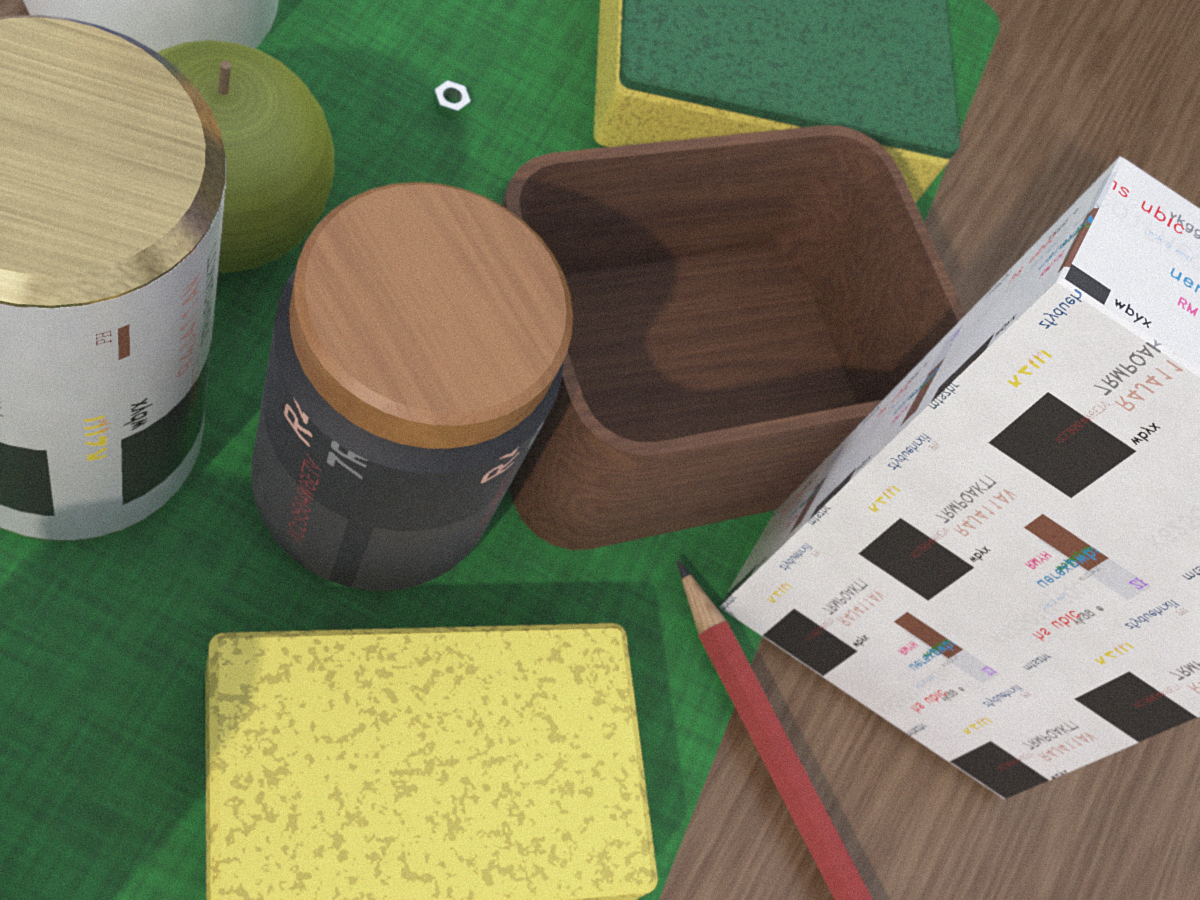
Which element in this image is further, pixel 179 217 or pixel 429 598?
pixel 429 598

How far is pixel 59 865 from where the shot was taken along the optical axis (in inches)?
13.09

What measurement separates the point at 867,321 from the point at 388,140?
15.4 cm

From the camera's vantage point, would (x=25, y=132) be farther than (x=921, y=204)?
No

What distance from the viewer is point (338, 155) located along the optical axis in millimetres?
436

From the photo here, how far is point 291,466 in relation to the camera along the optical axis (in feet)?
1.095

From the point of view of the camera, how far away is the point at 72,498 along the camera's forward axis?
13.31 inches

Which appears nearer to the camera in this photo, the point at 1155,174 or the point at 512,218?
the point at 512,218

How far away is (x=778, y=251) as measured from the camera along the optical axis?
461 millimetres

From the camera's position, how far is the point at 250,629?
1.206 feet

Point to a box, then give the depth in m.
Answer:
[1019,511], 0.309 m

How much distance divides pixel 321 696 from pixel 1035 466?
16.5 centimetres

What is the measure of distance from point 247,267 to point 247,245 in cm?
1.4

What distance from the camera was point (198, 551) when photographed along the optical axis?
1.223 ft

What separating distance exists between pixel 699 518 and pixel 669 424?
32 millimetres

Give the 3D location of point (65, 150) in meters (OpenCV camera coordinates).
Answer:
(-0.099, -0.056, 0.272)

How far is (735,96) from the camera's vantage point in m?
0.443

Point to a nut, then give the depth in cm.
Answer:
(451, 93), 45.5 cm

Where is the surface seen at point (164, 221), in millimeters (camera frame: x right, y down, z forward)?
(-81, -42, 272)
